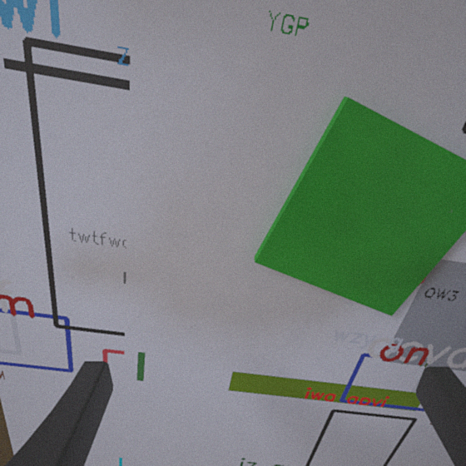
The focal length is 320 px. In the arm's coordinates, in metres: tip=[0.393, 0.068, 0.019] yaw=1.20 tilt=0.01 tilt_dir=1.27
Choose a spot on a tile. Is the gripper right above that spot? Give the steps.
Tile: pixel (369, 210)
Going straight down, the gripper lands at: (254, 278)
Error right in the picture ≈ 0.044 m
Error up in the picture ≈ 0.035 m
Picture right, in the arm's axes = (cos(yaw), sin(yaw)) = (cos(1.20), sin(1.20)) = (0.362, 0.932)
Picture up, in the arm's axes = (-sin(yaw), cos(yaw)) = (-0.932, 0.362)
Move = error right × picture right + error up × picture up = 0.044 × (0.362, 0.932) + 0.035 × (-0.932, 0.362) = (-0.017, 0.054) m
New position = tip + move = (0.393, 0.068) + (-0.017, 0.054) = (0.376, 0.122) m
Distance to move = √((-0.017)² + 0.054²) = 0.057 m
Lined up (within 0.02 m)? 0.057 ≥ 0.02, so no
